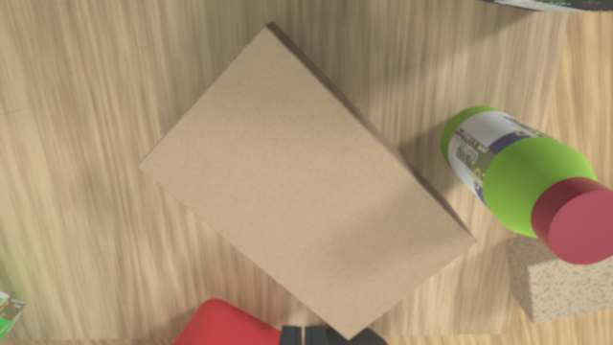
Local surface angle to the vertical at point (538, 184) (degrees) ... 21°
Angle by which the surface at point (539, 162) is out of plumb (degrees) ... 21°
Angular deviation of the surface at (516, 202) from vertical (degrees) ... 21°
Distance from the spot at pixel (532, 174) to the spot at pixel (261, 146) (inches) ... 5 inches
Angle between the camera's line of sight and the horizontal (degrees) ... 69°
